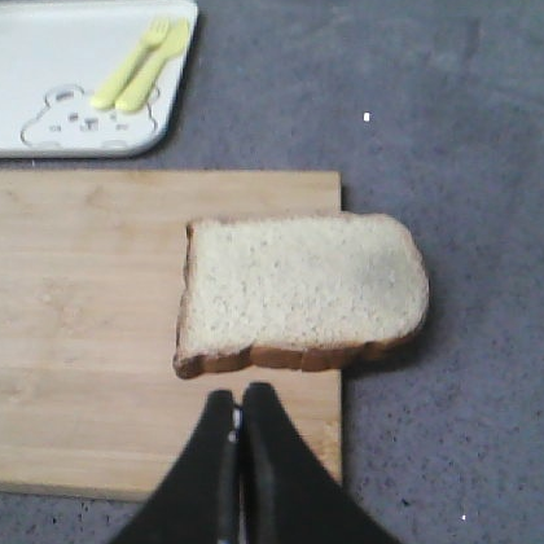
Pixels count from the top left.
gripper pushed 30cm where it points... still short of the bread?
No.
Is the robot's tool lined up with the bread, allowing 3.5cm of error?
No.
